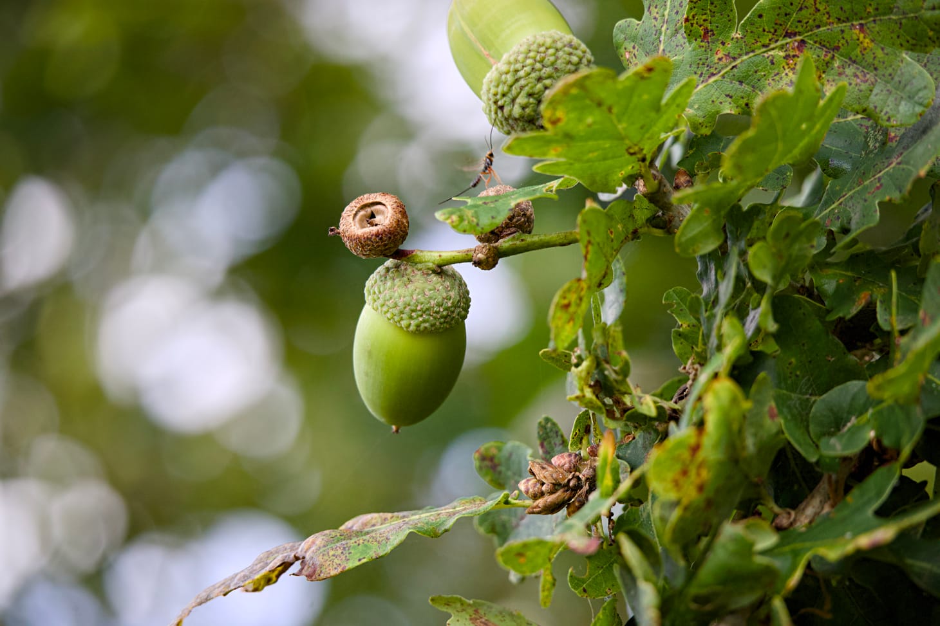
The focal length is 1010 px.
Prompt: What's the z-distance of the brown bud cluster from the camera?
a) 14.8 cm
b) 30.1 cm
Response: a

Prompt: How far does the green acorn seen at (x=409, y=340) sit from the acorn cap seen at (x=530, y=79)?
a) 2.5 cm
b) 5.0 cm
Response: b

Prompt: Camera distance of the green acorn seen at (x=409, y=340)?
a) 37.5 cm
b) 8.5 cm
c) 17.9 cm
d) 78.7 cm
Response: c

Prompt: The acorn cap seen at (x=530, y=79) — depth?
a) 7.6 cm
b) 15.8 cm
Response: b

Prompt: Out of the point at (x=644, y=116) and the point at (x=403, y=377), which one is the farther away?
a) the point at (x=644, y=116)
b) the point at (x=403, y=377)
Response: b

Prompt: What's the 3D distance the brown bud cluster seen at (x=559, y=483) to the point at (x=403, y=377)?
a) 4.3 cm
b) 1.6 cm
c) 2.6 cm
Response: a

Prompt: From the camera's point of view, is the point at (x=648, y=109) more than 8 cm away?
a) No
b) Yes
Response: b

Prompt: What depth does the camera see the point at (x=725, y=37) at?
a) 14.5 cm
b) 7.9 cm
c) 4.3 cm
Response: a

